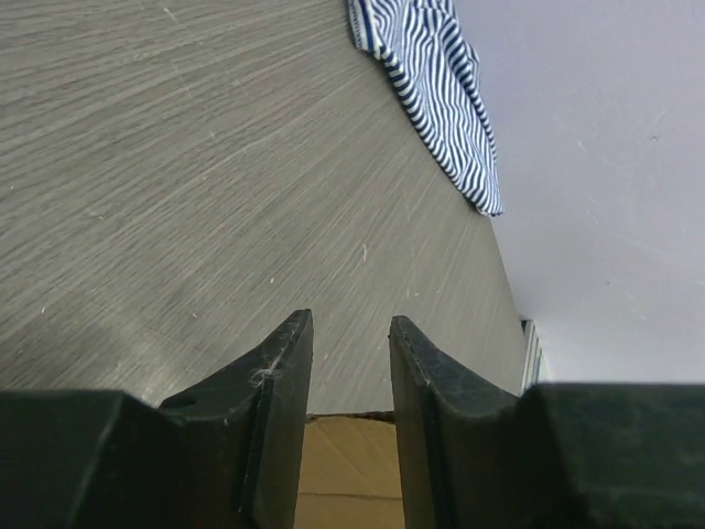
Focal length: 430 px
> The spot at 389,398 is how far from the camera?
around 328 mm
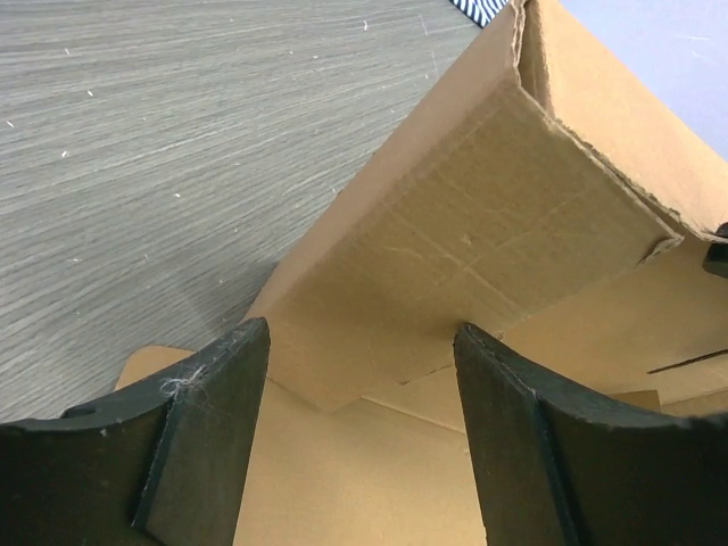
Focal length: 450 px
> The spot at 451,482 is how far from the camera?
around 260 mm
